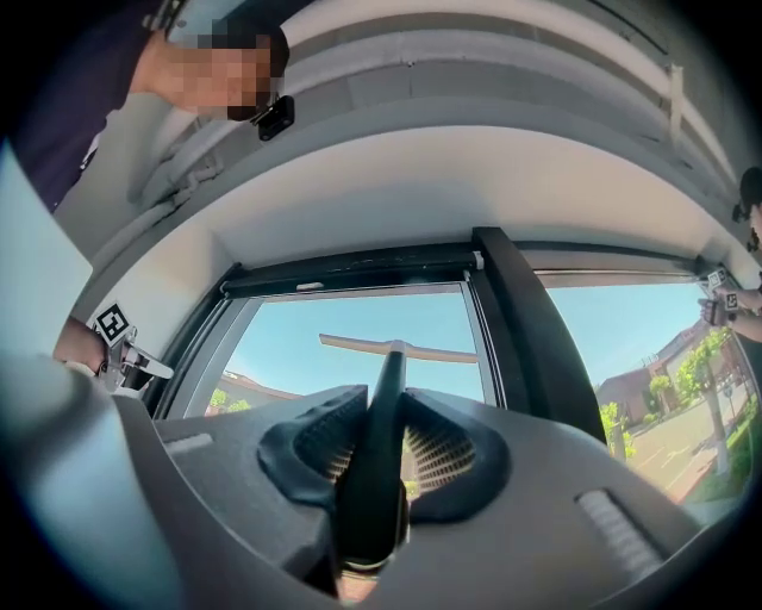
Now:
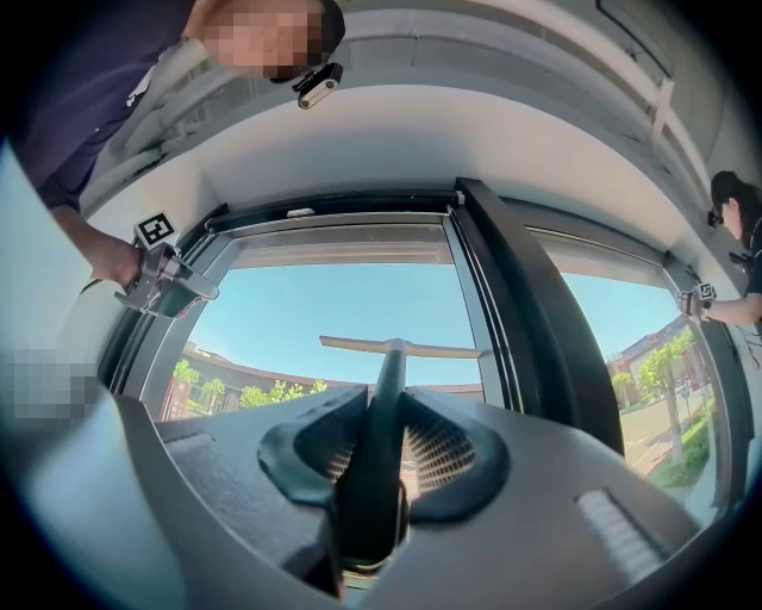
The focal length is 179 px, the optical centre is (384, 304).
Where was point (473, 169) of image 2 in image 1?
[490, 216]
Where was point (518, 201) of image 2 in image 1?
[543, 244]
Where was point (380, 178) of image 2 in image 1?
[389, 236]
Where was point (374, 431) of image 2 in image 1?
on the gripper
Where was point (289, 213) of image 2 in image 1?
[299, 287]
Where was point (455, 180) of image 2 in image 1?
[472, 231]
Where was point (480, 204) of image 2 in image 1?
[501, 270]
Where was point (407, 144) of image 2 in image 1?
[414, 199]
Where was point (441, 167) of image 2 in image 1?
[454, 219]
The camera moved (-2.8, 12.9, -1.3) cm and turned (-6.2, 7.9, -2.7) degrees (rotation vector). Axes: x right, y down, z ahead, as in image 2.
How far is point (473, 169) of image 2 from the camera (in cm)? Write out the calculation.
In image 1: (490, 216)
Lens distortion: too large to triangulate
Estimated depth ≈ 40.2 cm
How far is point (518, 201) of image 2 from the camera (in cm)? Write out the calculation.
In image 1: (543, 244)
Lens distortion: too large to triangulate
Estimated depth ≈ 43.9 cm
